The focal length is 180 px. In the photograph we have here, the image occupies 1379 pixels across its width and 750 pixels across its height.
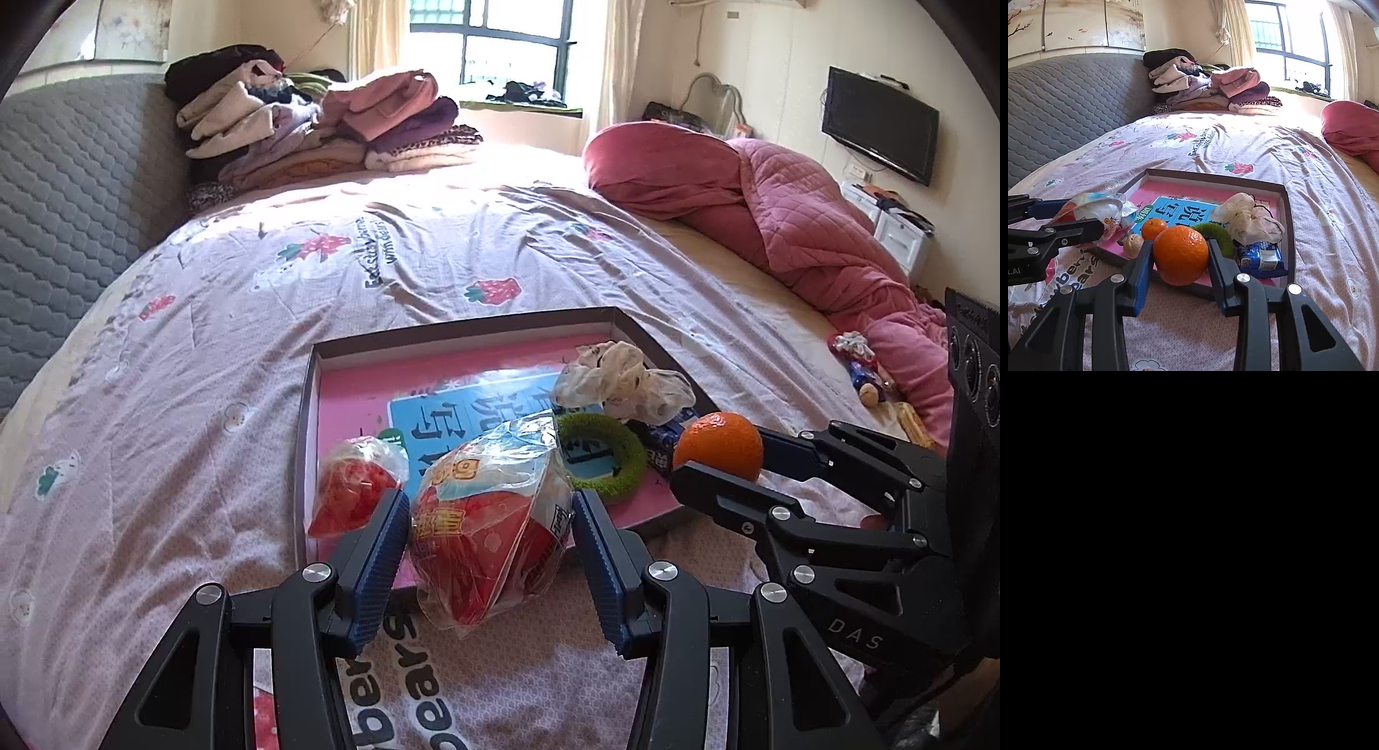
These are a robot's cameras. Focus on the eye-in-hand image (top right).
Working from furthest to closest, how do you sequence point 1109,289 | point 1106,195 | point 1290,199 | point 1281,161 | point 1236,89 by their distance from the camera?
point 1236,89, point 1281,161, point 1290,199, point 1106,195, point 1109,289

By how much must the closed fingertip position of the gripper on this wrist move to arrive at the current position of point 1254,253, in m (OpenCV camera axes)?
(0.078, 0.028, 0.052)

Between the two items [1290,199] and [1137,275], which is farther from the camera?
[1290,199]

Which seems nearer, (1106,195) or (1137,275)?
(1137,275)

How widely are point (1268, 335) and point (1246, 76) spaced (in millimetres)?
1273

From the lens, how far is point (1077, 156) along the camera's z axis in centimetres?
59.6

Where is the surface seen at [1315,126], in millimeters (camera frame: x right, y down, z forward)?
(703, -350, 789)

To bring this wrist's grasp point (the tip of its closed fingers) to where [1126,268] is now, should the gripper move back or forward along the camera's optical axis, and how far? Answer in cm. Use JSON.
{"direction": "back", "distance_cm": 4.3}

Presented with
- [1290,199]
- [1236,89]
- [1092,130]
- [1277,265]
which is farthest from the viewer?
[1236,89]

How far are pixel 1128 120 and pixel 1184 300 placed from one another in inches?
45.93

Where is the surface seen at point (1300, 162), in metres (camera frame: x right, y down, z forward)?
(0.309, -0.073, 0.436)

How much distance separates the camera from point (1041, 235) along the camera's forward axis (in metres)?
0.07

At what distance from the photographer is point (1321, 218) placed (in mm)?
252

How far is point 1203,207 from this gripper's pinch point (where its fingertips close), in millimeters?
180

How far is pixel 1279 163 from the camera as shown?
436mm

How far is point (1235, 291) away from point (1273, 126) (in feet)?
2.61

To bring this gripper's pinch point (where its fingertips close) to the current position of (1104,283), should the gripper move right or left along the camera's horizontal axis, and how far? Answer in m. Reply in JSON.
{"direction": "left", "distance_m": 0.033}

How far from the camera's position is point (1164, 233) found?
0.10 m

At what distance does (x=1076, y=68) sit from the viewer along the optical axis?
2.137 ft

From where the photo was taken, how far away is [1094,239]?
4.69 inches

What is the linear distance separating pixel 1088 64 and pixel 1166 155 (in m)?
0.86

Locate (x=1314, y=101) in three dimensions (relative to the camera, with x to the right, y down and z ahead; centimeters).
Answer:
(186.7, -133.1, 199.6)

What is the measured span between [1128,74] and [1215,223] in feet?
4.21

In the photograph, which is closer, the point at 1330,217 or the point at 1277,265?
the point at 1277,265

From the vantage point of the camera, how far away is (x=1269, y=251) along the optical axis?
0.593 ft

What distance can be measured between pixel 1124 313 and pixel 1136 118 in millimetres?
1282

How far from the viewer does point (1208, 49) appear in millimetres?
2094
